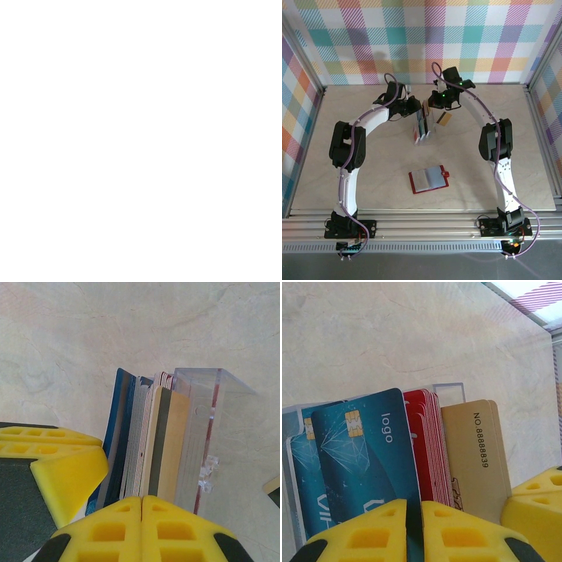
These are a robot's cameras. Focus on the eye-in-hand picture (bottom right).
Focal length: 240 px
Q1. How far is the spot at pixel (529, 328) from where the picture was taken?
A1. 19.3 inches

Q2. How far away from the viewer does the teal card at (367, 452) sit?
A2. 3.8 inches

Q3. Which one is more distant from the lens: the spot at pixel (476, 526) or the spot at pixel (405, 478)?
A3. The spot at pixel (405, 478)

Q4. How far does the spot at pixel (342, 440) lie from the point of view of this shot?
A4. 4.1 inches

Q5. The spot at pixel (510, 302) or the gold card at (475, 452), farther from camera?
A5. The spot at pixel (510, 302)

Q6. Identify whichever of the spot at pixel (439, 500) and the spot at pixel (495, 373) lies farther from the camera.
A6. The spot at pixel (495, 373)

